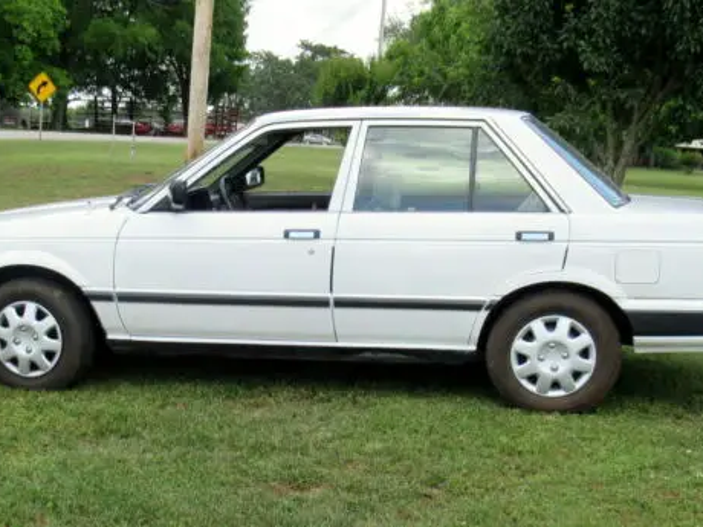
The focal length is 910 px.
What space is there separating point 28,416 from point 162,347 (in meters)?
0.81

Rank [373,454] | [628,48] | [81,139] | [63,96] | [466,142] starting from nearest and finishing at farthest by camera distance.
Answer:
[373,454] < [466,142] < [628,48] < [81,139] < [63,96]

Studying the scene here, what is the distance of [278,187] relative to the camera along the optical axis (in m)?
6.45

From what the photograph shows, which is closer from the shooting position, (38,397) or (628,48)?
(38,397)

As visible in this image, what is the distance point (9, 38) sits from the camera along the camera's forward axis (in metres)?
53.4

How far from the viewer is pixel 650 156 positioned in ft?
227

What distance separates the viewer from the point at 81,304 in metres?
5.06

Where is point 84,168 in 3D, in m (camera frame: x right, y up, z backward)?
(-6.67, 2.37, -22.71)

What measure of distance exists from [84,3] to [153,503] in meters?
62.3

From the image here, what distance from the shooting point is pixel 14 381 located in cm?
508

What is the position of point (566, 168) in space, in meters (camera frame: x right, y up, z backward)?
(1.14, 0.50, -4.86)

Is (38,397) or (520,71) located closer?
(38,397)

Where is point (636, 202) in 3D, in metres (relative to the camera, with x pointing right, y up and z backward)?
(1.62, 0.35, -5.22)

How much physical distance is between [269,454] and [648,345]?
206 cm

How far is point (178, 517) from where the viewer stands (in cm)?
352

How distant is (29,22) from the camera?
51.5 meters

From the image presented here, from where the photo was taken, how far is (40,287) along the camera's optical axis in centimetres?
501

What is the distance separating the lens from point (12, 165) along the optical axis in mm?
22117

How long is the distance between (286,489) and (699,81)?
8.17m

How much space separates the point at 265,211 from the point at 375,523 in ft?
6.63

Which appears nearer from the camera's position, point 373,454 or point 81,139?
point 373,454

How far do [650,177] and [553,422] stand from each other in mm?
44869

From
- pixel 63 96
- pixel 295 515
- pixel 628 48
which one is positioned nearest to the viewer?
pixel 295 515
